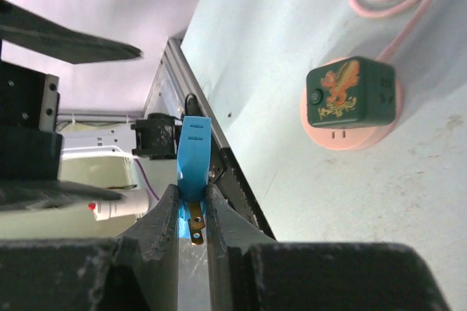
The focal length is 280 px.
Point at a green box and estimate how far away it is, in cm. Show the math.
Location: (351, 103)
Edges: (350, 58), (351, 128)
Size in the image = √((351 - 350)² + (128 - 58)²) = 70 px
True size ≈ 5.9 cm
Distance from the camera = focal length × true size / size in the image = 280 × 5.9 / 70 = 23.6 cm
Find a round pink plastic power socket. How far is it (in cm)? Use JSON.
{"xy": [353, 138], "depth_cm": 29.3}
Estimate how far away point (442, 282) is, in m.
0.254
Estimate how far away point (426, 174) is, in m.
0.262
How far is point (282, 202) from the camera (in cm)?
41.8
